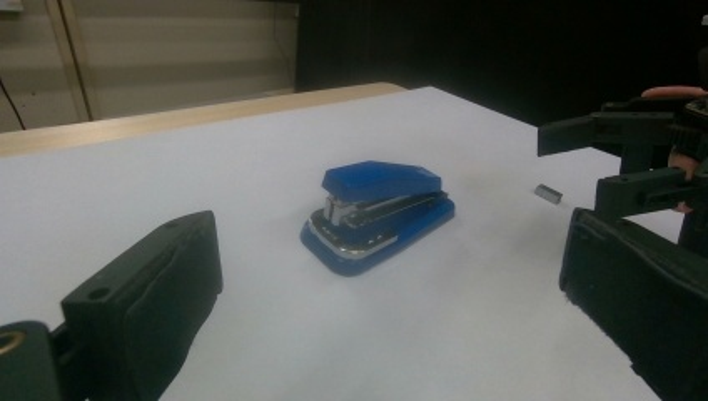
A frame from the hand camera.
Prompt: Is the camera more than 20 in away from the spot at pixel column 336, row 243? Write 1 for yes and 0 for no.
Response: 0

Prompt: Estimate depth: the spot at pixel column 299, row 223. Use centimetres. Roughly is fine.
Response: ~28 cm

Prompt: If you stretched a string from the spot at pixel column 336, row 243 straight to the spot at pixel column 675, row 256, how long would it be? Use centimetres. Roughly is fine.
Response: ~19 cm

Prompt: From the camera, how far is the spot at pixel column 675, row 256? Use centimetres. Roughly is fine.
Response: ~7 cm

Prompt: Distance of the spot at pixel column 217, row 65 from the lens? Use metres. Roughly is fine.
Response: ~1.53 m

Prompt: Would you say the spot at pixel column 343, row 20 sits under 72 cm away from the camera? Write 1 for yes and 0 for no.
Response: 0

